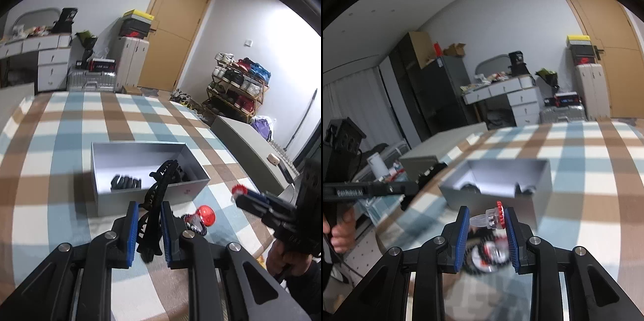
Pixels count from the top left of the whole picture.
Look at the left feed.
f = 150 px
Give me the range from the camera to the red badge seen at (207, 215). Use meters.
0.261 meters.
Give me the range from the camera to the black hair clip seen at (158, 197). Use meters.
0.124 meters.
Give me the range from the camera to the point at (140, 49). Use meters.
1.310 meters.
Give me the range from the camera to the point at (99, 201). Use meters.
0.168 meters.
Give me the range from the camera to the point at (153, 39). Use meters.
1.667 meters.
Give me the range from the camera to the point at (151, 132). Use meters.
0.417 meters.
